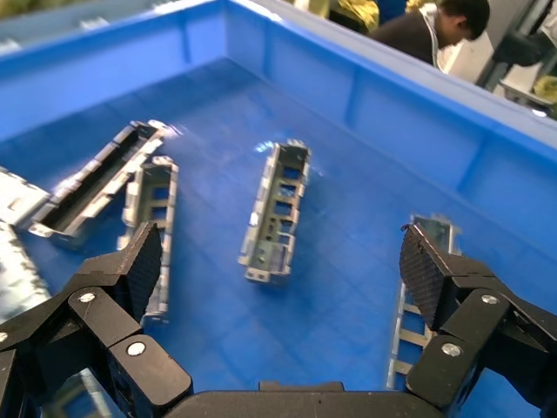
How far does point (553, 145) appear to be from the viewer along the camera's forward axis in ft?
0.87

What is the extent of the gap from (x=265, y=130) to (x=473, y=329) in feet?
0.99

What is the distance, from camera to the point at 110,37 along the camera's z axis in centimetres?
36.2

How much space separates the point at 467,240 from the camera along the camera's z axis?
11.39 inches

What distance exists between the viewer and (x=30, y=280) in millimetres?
222

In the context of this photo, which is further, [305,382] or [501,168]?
[501,168]

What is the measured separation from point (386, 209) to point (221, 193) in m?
0.13

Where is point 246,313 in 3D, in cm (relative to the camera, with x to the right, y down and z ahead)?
(-2.1, 6.7, 24.0)

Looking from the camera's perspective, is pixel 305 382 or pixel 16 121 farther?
pixel 16 121

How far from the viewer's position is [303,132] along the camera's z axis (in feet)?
1.21

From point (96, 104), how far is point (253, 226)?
247 millimetres

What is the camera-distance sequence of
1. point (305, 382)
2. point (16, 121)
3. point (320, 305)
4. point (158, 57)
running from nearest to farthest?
point (305, 382)
point (320, 305)
point (16, 121)
point (158, 57)

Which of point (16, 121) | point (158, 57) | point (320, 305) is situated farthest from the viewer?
point (158, 57)

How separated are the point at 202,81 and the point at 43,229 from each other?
0.24 meters

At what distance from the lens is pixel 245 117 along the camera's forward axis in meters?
0.38

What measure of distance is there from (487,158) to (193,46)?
1.060 feet

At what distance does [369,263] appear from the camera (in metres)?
0.27

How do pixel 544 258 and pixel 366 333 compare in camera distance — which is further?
pixel 544 258

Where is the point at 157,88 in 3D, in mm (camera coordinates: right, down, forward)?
(-133, -131, 409)

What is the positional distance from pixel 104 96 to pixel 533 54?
8.317 feet

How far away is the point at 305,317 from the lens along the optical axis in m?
0.24

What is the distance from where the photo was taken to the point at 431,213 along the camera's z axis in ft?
1.00

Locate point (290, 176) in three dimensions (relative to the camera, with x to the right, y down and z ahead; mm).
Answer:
(9, -26, 303)
